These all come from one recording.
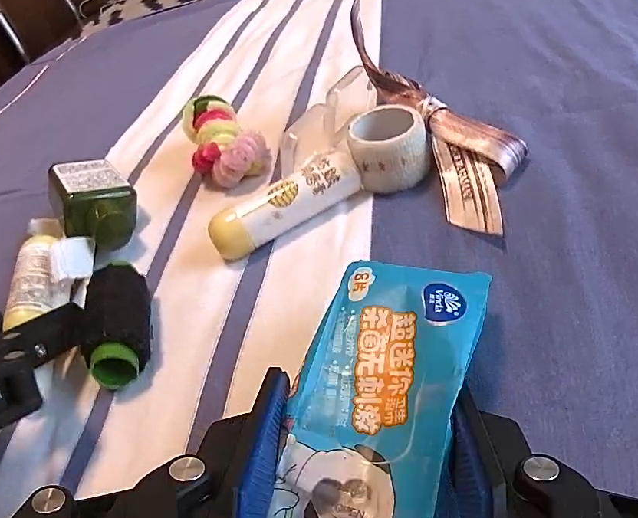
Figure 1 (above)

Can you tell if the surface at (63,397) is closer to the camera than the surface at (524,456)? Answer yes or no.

No

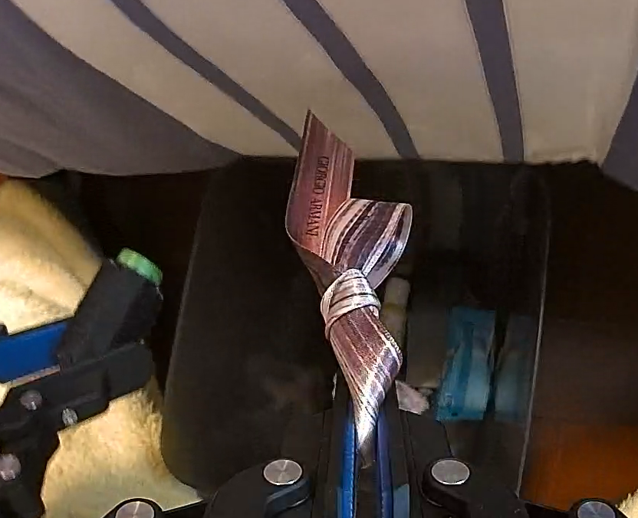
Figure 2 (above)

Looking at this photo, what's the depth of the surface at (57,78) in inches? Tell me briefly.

7.3 inches.

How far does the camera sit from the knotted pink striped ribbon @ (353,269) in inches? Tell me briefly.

Depth: 4.9 inches.

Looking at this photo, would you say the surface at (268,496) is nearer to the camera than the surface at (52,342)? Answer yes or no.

Yes

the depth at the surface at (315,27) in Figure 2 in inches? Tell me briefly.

Looks like 5.3 inches.

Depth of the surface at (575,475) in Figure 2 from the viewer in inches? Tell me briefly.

I'd estimate 12.7 inches.

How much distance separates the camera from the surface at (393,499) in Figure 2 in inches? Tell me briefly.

About 2.9 inches from the camera.

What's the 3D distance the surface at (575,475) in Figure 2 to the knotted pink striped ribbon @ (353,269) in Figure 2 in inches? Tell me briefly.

Best guess: 13.2 inches.

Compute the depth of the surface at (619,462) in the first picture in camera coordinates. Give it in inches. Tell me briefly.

Roughly 3.7 inches from the viewpoint.

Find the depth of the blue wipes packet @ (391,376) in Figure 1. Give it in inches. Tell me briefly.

Depth: 4.2 inches.

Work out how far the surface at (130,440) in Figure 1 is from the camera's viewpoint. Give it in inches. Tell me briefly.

The surface at (130,440) in Figure 1 sits about 5.7 inches away.

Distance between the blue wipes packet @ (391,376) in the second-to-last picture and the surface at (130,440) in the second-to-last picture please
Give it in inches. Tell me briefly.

Looks like 3.8 inches.

